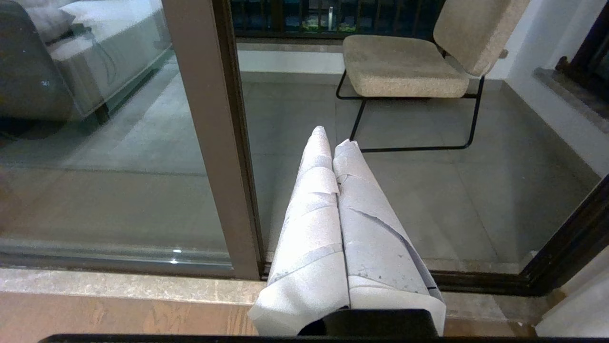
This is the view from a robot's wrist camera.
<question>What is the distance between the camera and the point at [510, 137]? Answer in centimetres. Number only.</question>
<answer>169.0</answer>
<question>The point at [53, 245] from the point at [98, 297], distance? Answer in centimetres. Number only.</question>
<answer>25.2</answer>
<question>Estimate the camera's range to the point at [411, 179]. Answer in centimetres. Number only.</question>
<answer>148.3</answer>
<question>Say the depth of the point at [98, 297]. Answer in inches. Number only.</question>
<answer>39.9</answer>
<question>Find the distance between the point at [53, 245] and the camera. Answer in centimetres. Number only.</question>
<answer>106.1</answer>
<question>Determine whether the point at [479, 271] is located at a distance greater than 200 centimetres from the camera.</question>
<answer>No</answer>
